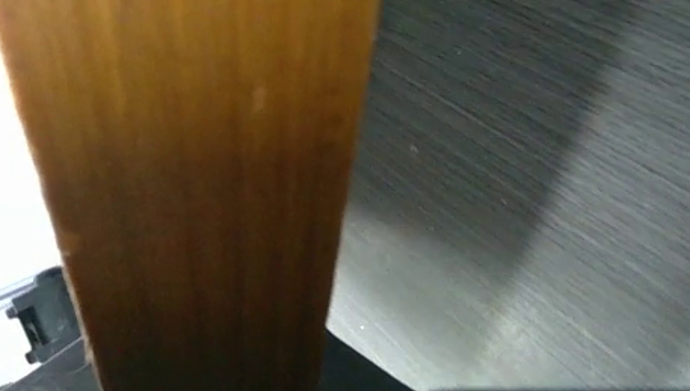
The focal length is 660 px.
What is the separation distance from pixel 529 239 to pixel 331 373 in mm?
159

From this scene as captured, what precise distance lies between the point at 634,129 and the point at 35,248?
92.5 cm

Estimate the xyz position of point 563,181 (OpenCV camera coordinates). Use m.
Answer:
(0.065, -0.004, 0.214)

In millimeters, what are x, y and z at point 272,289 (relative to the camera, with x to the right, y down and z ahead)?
(-7, 9, 63)

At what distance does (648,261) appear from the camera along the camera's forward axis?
20.2 centimetres

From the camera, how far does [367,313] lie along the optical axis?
343 millimetres

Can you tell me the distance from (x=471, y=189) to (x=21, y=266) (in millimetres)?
873

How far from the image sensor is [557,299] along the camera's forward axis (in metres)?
0.235

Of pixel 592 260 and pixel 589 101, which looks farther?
pixel 592 260

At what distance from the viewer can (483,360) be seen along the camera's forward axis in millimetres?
281

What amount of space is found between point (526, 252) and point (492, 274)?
21mm

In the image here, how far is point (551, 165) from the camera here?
0.215 m

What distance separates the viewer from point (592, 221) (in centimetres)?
21.2

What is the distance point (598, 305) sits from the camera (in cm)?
22.3

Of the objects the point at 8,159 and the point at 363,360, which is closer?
the point at 363,360

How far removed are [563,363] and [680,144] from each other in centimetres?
9.6

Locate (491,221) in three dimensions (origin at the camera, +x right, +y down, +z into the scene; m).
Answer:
(0.051, 0.009, 0.246)

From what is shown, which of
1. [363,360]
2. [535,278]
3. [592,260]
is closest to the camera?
[363,360]

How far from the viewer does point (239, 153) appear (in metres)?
0.052

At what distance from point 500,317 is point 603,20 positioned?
0.122 m

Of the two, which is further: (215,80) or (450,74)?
(450,74)

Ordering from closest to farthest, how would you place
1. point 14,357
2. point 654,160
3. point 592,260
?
point 654,160 < point 592,260 < point 14,357

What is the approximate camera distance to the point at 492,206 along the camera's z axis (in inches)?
9.54
